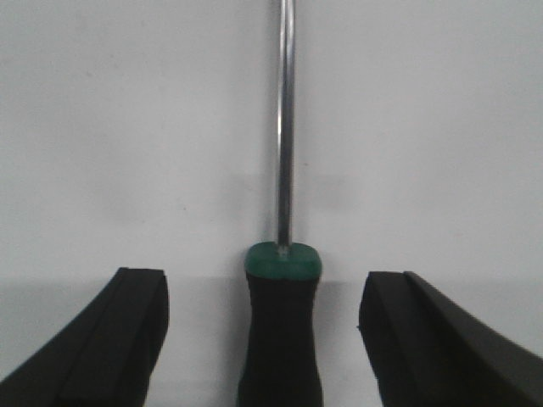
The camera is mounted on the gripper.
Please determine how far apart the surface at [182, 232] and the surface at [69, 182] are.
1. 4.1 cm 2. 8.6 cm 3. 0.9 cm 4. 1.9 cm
1
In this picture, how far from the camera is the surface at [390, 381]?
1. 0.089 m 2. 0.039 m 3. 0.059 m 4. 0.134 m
1
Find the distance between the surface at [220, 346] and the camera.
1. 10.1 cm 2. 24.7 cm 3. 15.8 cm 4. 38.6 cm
3
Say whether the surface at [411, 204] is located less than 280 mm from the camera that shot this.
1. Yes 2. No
1
